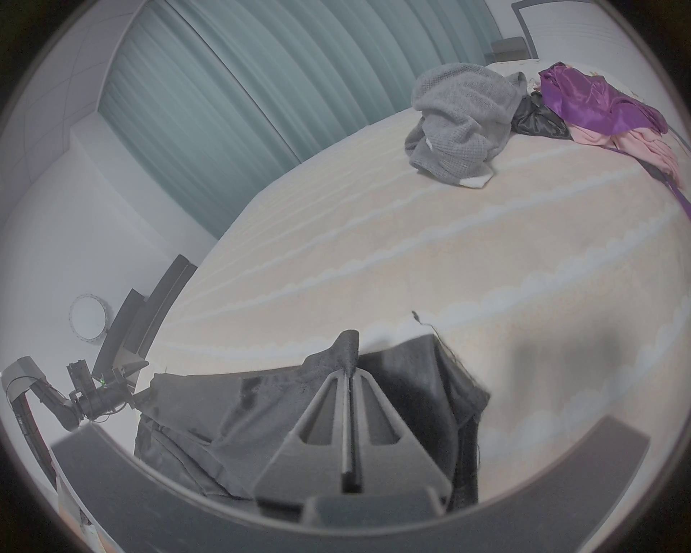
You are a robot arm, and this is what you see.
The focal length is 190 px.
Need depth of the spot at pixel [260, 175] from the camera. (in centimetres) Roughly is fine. 141
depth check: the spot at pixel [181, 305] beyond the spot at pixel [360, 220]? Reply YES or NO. YES
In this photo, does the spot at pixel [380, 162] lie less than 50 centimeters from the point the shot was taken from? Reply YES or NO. YES
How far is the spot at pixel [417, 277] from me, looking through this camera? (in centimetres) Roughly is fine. 14
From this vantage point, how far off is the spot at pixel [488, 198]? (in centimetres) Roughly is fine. 14
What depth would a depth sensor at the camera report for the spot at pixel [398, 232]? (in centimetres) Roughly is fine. 18
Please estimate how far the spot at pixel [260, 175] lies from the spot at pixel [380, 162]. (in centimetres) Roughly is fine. 148
